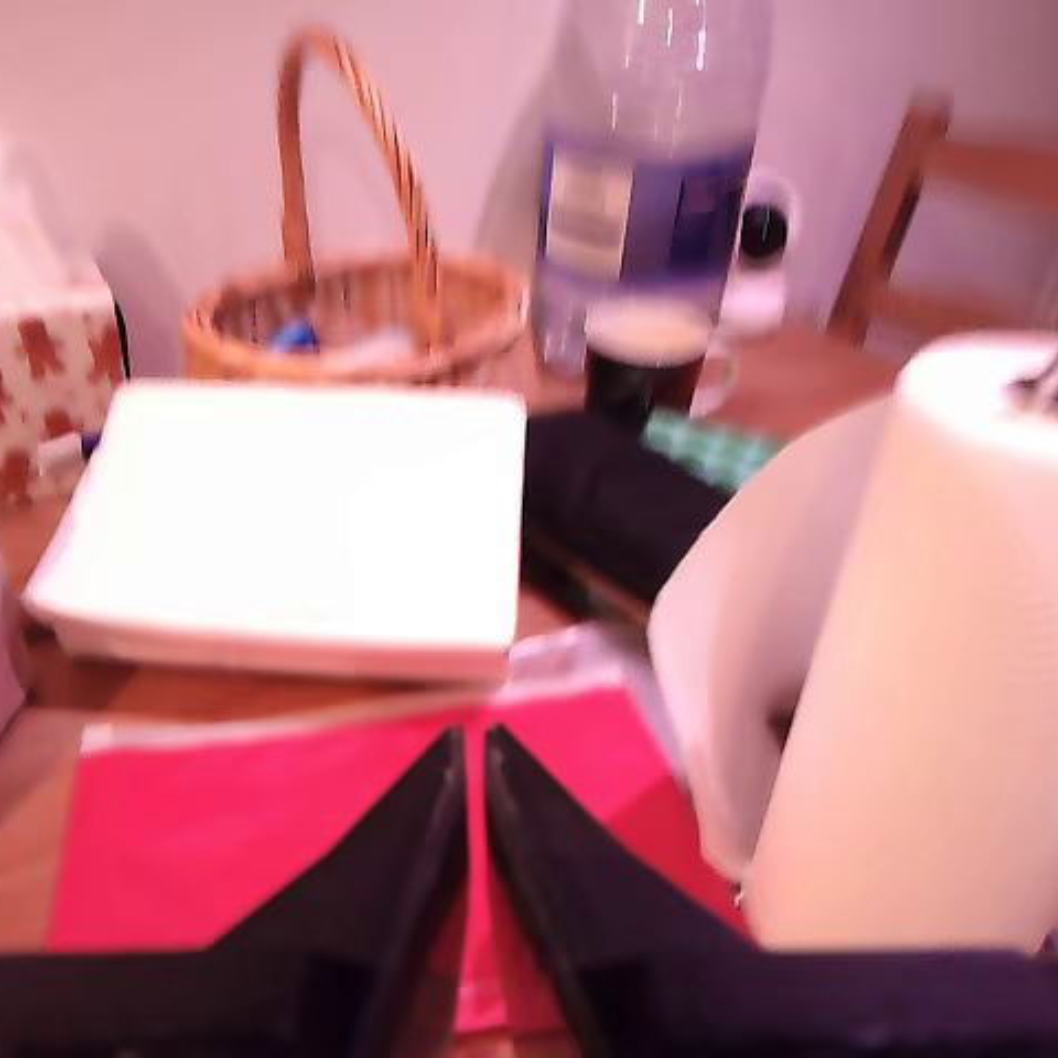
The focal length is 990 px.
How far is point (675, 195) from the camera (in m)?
0.70
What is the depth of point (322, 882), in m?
0.09
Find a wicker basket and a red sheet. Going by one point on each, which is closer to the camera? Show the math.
Wicker basket: pixel (461, 307), depth ≈ 66.5 cm
Red sheet: pixel (184, 836), depth ≈ 41.0 cm
Depths: 41.0 < 66.5
Closer to the camera: red sheet
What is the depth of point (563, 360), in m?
0.80
